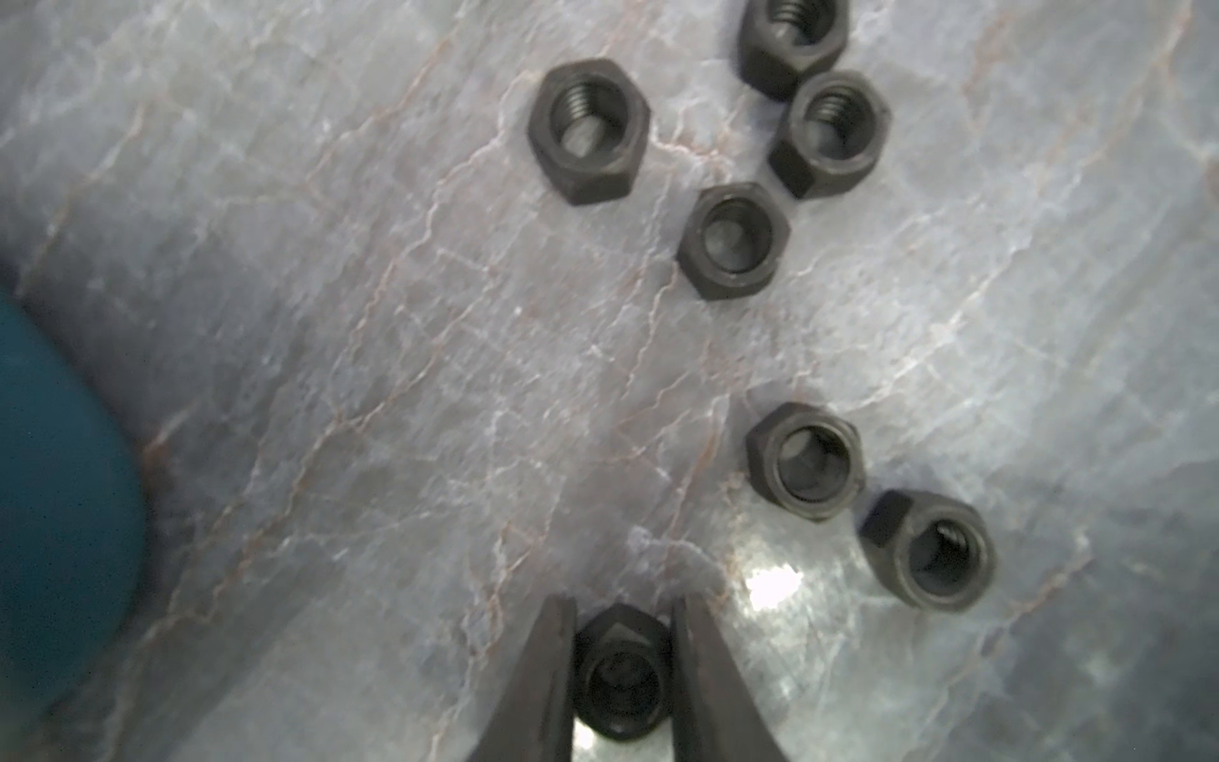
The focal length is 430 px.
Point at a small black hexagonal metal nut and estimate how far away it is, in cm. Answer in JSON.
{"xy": [802, 448], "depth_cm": 9.6}
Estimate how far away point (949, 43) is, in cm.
10.0
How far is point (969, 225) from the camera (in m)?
0.100
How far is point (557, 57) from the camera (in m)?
0.102
